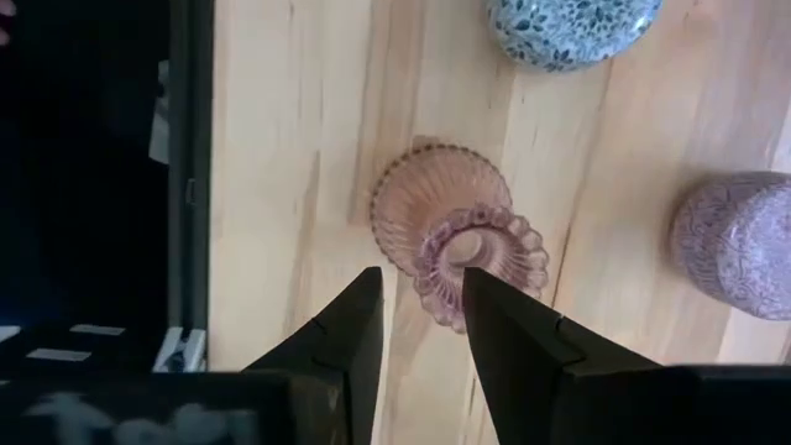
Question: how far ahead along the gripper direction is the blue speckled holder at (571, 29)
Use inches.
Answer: 3.0 inches.

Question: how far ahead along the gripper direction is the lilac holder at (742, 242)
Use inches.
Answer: 2.2 inches.

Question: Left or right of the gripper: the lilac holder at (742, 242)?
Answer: Right.

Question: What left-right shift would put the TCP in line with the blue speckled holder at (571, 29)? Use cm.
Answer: Right by 5.8 centimeters.

